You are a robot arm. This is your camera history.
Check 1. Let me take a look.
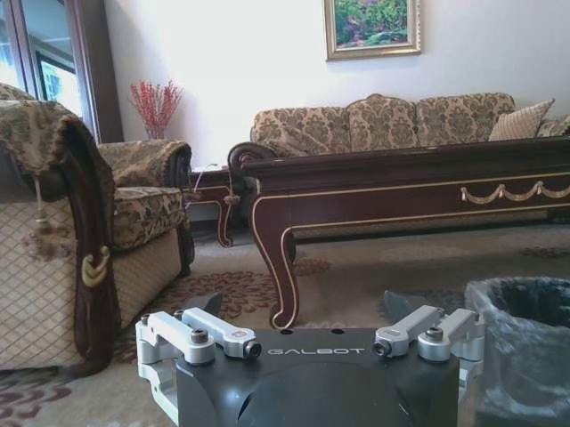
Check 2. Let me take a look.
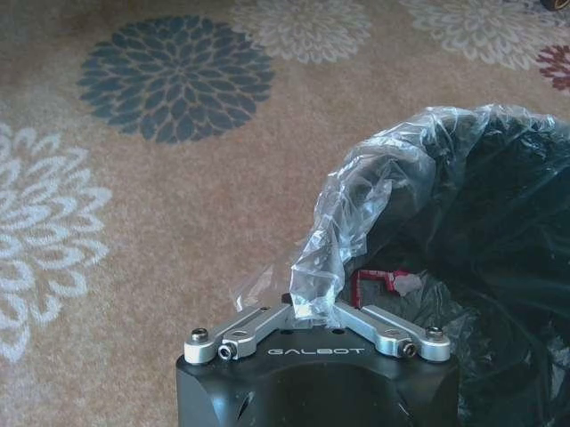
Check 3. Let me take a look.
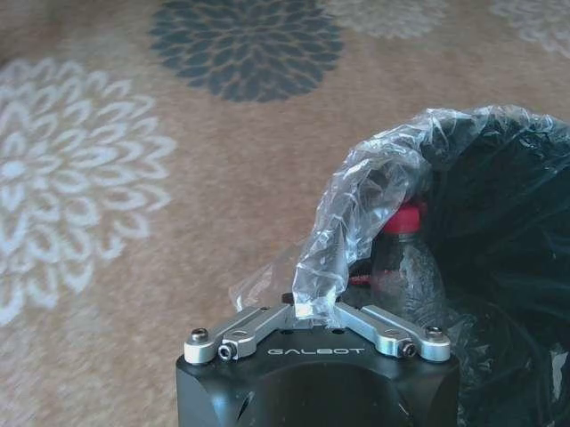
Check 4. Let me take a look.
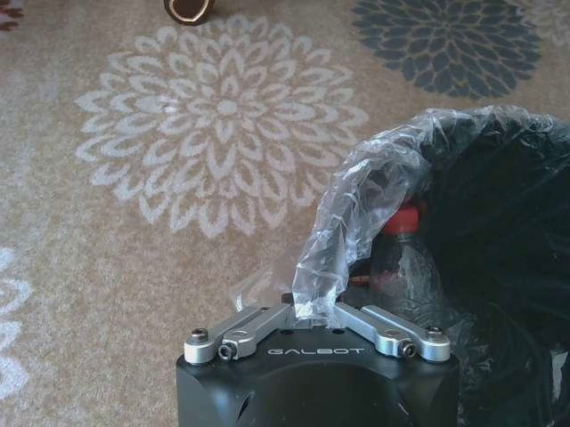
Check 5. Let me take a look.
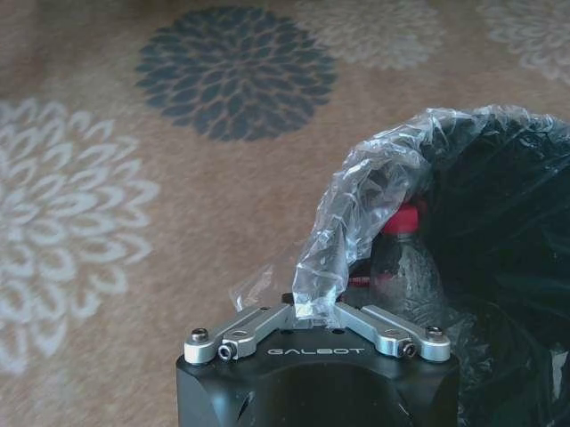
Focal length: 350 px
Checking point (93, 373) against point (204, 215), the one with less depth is point (93, 373).
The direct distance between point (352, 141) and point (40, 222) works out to 0.50 metres.
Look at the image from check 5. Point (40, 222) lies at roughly 0.49 metres from the camera.
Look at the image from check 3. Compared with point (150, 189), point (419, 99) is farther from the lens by 0.15 metres.
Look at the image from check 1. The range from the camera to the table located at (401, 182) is 1.00 metres.
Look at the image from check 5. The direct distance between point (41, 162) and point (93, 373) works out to 0.33 metres.
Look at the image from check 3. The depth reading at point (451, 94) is 0.68 metres.
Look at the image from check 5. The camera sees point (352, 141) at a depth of 0.61 metres.
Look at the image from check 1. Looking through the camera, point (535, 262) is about 1.48 metres away.
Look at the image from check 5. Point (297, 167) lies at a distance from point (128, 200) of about 0.26 metres.
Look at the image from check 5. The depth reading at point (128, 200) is 0.52 metres.
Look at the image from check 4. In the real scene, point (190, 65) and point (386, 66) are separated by 0.35 metres, point to point.
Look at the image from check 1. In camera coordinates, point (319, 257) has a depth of 1.86 metres.
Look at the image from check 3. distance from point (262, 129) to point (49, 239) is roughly 0.35 metres
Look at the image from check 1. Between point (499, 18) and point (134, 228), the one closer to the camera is point (134, 228).
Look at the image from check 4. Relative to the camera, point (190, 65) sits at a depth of 0.59 metres.
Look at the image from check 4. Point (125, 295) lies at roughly 0.43 metres from the camera.
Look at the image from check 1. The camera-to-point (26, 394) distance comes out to 0.82 metres.
